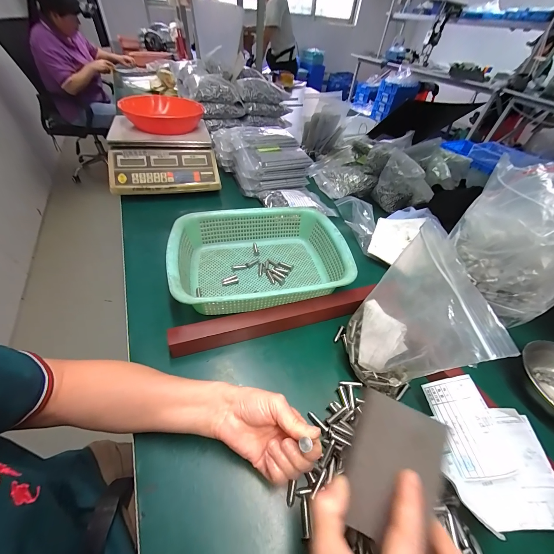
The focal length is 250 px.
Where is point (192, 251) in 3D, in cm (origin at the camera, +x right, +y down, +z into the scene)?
(-16.5, -5.0, 47.5)

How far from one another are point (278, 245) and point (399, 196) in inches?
15.08

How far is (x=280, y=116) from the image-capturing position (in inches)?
37.63

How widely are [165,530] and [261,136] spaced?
763mm

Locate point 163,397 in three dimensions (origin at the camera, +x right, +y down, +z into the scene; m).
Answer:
(-0.124, 0.131, 0.268)

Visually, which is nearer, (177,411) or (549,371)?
(177,411)

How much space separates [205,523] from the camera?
9.52 inches

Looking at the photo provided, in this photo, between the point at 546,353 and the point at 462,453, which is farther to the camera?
the point at 546,353

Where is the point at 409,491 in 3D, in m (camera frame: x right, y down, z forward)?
(0.097, 0.156, 0.179)

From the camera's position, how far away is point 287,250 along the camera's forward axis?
52.3cm

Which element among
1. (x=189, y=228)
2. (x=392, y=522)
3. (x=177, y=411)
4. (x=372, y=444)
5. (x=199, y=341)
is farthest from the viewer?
(x=189, y=228)

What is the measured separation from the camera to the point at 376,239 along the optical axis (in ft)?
1.713

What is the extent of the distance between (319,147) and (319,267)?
61.7 centimetres

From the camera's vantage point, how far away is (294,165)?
2.189ft

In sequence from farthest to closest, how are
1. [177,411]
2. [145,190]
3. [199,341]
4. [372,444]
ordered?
1. [145,190]
2. [199,341]
3. [177,411]
4. [372,444]

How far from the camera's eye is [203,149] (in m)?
0.650

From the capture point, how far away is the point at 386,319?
0.315m

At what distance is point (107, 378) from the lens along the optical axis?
27.8cm

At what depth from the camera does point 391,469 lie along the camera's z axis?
0.195m

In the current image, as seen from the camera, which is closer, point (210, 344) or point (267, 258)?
point (210, 344)

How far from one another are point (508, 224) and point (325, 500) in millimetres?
360

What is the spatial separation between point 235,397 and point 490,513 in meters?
0.301

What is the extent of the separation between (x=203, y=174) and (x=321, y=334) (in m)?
0.507
